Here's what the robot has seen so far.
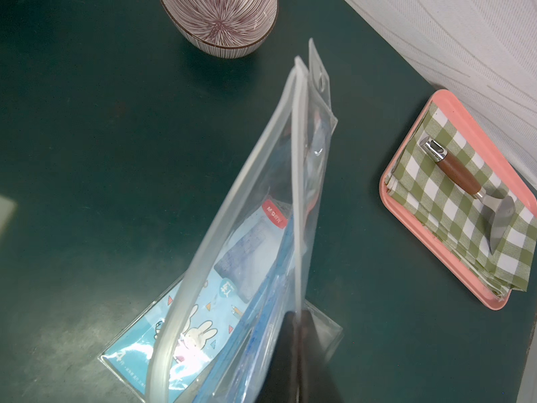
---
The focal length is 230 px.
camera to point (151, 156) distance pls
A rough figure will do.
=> Around 10 inches
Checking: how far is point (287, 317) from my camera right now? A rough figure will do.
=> Around 3 inches
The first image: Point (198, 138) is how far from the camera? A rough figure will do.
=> Around 11 inches
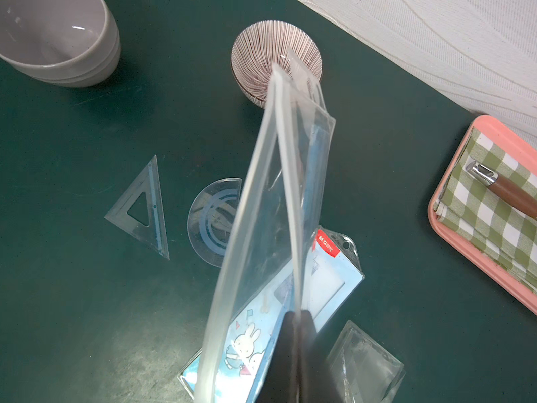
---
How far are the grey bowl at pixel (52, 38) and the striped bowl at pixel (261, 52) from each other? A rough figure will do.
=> Around 10 inches
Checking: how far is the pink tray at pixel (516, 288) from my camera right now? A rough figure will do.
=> Around 11 inches
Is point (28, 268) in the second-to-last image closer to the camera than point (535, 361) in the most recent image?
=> Yes
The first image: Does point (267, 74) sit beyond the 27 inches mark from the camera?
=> No
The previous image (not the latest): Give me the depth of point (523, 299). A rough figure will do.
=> Around 15 inches
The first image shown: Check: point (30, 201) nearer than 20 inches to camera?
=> Yes
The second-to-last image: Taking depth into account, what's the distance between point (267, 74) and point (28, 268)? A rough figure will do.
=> Around 12 inches
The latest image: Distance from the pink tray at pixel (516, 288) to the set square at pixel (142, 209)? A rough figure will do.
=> Around 20 inches
